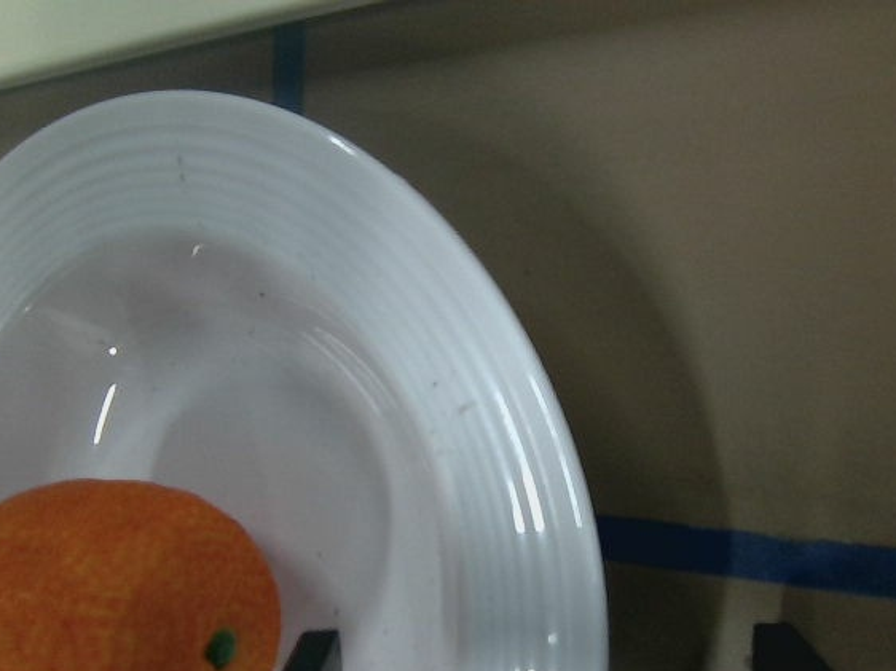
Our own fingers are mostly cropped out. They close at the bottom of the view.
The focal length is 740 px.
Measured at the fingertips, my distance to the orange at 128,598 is 8.6 cm.
